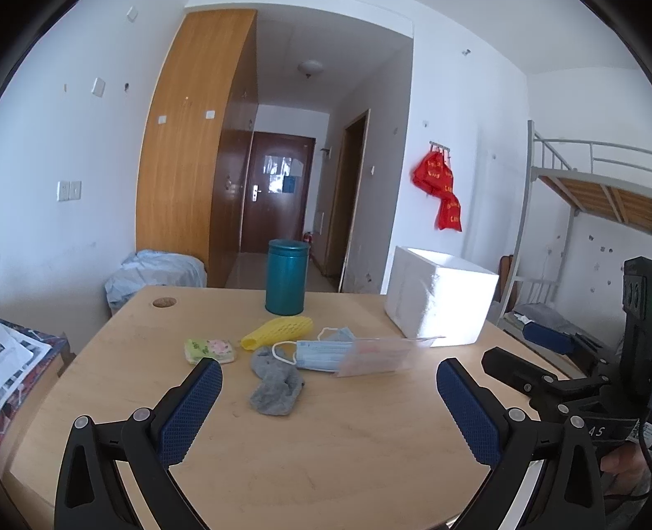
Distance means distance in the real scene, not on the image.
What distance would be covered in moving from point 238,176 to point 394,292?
282.6 centimetres

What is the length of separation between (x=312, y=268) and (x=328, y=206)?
902 millimetres

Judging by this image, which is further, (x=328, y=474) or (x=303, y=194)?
(x=303, y=194)

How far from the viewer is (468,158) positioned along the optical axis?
173.1 centimetres

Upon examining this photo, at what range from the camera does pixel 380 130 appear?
1973 mm

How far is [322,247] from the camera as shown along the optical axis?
11.561ft

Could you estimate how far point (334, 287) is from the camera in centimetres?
291.9

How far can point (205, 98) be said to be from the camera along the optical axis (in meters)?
1.290

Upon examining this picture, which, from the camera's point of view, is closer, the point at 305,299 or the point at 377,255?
the point at 305,299

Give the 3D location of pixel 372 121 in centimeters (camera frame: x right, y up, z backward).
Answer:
(43.2, 138.6, -213.5)

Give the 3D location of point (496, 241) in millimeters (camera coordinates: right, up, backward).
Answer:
(1622, 259, -2031)

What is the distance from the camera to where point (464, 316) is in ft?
1.422

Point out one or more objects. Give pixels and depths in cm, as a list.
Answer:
- white foam box [439,302]: 41.3 cm
- desk [348,444]: 21.9 cm

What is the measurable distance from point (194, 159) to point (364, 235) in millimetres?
1498

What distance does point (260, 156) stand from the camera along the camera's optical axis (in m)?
3.690

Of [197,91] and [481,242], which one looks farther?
[481,242]

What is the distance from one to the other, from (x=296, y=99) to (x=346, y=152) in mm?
1331

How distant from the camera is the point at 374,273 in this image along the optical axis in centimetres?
198.7
